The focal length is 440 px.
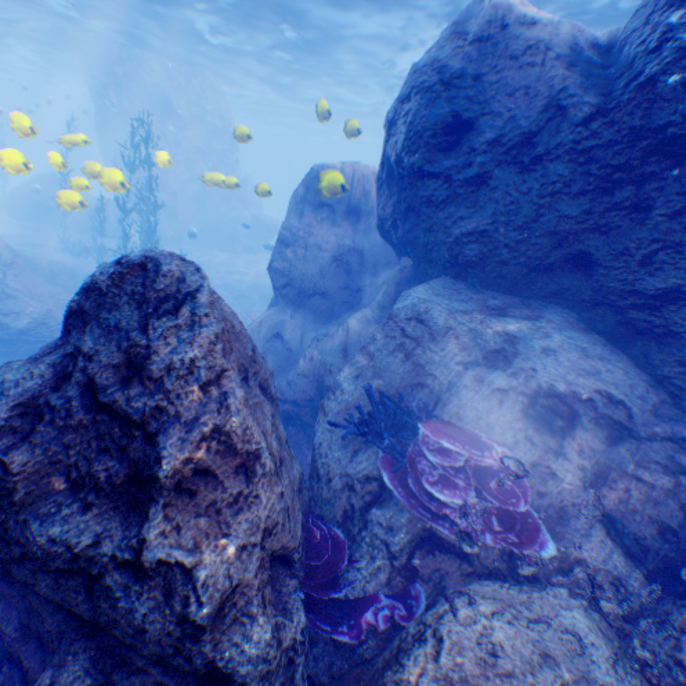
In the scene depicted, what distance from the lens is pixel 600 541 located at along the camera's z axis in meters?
4.06

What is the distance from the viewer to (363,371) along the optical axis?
5737 millimetres

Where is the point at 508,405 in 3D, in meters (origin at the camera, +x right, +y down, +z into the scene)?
(1.75, 0.66, 4.96)

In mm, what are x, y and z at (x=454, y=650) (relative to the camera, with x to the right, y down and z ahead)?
(655, 1841, 2852)

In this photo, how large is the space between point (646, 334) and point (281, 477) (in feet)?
13.6

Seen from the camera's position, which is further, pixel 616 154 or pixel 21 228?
pixel 21 228

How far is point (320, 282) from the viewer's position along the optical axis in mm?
10747

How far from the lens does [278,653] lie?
10.2 ft

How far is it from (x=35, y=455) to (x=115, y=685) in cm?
163

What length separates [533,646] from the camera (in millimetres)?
2924

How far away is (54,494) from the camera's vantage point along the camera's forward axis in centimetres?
278

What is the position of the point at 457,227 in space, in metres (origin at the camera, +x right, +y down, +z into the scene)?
(1.48, -1.54, 5.87)

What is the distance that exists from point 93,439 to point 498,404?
3950 mm

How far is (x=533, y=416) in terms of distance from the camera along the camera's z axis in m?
4.87

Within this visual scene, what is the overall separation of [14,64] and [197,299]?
54.1 m

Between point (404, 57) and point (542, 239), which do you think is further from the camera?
point (404, 57)

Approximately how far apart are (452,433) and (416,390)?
4.69 ft

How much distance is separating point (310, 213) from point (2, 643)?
941cm

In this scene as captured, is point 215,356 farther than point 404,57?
No

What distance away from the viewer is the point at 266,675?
299cm

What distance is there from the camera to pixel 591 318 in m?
5.45

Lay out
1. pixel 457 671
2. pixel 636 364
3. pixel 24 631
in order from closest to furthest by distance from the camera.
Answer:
1. pixel 457 671
2. pixel 24 631
3. pixel 636 364

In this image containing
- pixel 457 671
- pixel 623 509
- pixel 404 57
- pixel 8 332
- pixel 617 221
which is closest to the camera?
pixel 457 671
